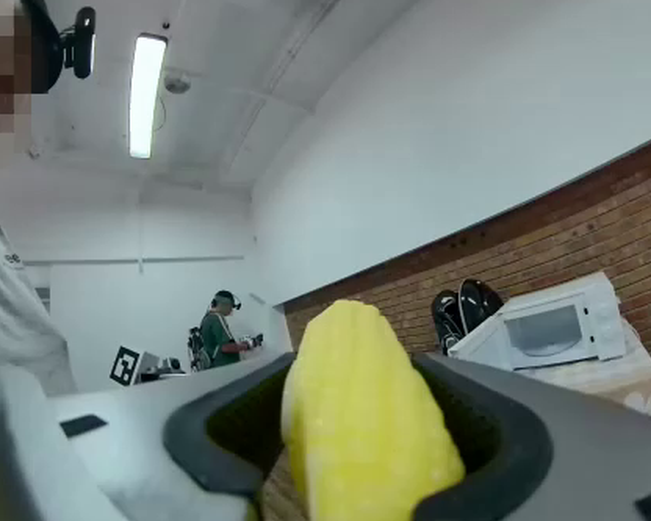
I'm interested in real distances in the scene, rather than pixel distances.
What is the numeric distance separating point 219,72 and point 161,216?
1.72 meters

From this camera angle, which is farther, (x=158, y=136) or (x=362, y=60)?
(x=158, y=136)

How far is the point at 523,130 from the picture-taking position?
75.4 cm

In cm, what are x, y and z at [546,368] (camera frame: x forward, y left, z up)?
(60.3, -77.1, -42.0)

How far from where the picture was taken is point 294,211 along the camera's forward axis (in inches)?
90.33

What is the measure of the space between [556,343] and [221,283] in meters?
2.94

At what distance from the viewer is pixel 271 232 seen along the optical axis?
2727 millimetres

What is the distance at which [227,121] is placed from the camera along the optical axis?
2.07 metres

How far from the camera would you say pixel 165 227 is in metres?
2.49

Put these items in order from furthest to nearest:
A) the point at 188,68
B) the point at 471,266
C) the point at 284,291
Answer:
the point at 284,291
the point at 188,68
the point at 471,266

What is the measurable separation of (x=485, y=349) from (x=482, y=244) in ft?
2.19

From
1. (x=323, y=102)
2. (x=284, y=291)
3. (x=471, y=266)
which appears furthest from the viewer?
(x=284, y=291)

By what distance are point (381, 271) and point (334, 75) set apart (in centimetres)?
169.9

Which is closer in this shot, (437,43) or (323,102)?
(437,43)

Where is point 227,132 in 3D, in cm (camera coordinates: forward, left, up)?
(221.1, 105.9, 130.7)

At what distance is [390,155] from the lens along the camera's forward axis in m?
1.37

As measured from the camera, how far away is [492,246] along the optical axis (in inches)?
41.69

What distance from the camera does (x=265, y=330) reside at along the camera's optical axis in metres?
2.80

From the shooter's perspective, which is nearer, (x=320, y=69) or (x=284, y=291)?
(x=320, y=69)

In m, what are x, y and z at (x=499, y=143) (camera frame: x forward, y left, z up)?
(0.852, -0.822, 0.550)

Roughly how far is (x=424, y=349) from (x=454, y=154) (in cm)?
122.5

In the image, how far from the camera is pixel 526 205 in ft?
2.93

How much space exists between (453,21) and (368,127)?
0.91 m
